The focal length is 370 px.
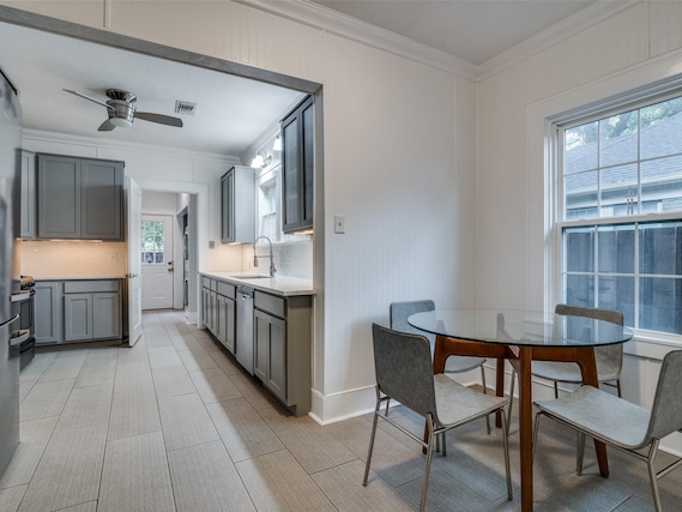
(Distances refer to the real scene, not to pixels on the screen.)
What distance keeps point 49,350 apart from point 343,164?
4406 mm

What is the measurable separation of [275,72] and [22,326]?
383 centimetres

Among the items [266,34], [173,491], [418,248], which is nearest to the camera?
[173,491]

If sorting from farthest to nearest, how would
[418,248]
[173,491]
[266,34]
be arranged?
[418,248], [266,34], [173,491]

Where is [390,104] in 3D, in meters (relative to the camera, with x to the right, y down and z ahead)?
(0.38, -1.16, 2.80)

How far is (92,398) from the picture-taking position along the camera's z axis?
2.98m

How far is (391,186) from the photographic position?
9.20 ft

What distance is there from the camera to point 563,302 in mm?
2733

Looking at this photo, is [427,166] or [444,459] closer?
[444,459]

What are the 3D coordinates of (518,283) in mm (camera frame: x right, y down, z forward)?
(1431, 222, 2921)

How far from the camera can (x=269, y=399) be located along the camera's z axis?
2923mm

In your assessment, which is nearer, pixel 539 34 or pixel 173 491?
pixel 173 491

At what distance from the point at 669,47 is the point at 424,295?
2.14m

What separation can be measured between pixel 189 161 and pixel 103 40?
12.5 ft

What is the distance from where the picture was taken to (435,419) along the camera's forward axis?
4.89 ft

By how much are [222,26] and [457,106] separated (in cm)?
197

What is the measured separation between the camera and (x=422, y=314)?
7.54ft

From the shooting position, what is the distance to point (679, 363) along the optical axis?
50.2 inches

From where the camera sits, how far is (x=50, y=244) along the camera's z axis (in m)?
4.88

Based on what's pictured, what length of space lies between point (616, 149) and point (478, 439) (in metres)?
2.12

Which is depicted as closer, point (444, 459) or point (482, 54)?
point (444, 459)

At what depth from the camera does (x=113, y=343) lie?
15.5 feet

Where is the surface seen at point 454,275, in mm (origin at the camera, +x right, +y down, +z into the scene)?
(989, 166, 3151)
